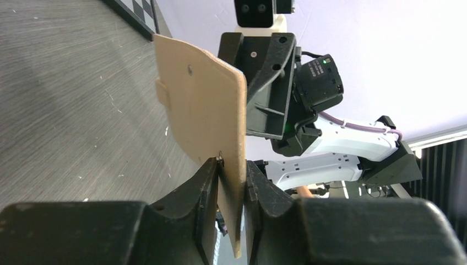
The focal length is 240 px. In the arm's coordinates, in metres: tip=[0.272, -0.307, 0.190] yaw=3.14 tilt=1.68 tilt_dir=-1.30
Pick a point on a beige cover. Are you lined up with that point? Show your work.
Beige cover: pixel (219, 95)
Where the gripper would land if lowered straight down: (22, 230)
Offset right in the picture ≈ -0.046 m (measured parallel to the ground, though from here the point appears right of the landing spot)
Offset up in the picture ≈ -0.005 m (measured parallel to the ground, though from here the point appears above the landing spot)
Picture right, in the arm's axes = (cos(yaw), sin(yaw)) = (cos(3.14), sin(3.14)) = (-1.000, 0.002)
Picture up, in the arm's axes = (-sin(yaw), cos(yaw)) = (-0.002, -1.000)
Move = offset right × picture right + offset up × picture up = -0.046 × (-1.000, 0.002) + (-0.005) × (-0.002, -1.000) = (0.046, 0.005) m
New position = tip + move = (0.272, -0.307) + (0.046, 0.005) = (0.318, -0.302) m
Length of the move = √(0.046² + 0.005²) = 0.046 m
Lined up (within 0.02 m)? 0.046 ≥ 0.02, so no
